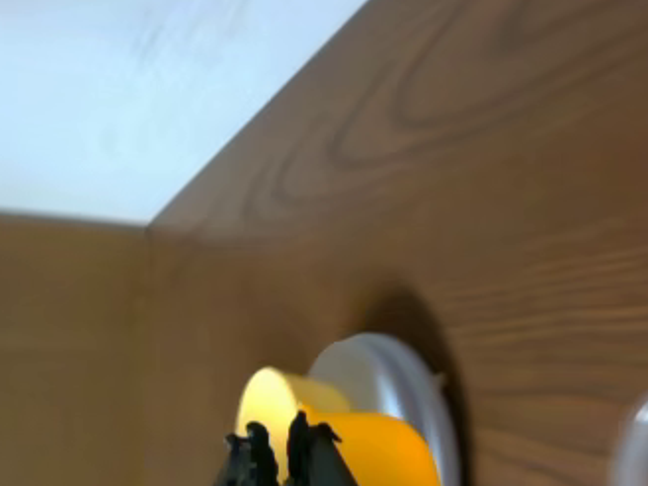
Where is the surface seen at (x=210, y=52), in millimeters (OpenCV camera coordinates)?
(-104, -174, 579)

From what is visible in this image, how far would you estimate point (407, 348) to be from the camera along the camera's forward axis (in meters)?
0.401

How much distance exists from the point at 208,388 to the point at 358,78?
436 mm

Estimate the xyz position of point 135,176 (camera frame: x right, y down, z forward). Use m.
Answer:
(-0.274, -0.096, 0.908)

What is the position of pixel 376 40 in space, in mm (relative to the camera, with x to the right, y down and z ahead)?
(38, -152, 490)

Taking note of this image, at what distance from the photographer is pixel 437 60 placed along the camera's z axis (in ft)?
1.377

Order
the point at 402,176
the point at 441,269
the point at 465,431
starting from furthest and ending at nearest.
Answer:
the point at 402,176
the point at 441,269
the point at 465,431

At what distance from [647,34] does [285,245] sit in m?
0.371

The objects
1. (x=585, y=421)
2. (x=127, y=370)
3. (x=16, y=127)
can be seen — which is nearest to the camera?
(x=585, y=421)

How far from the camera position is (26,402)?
1.011m

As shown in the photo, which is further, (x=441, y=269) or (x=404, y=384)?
(x=441, y=269)

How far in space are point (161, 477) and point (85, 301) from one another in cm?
34.0

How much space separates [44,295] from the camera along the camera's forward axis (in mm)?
1058

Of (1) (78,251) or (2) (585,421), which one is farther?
(1) (78,251)

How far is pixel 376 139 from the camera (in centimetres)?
47.8

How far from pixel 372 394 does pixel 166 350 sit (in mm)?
641

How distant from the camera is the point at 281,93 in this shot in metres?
0.645

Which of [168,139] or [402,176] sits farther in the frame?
[168,139]

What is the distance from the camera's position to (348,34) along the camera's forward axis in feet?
1.739

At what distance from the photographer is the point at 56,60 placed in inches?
22.98

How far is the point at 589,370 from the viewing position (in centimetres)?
29.8

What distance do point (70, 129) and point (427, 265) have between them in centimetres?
51.5

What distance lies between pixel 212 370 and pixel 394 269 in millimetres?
390
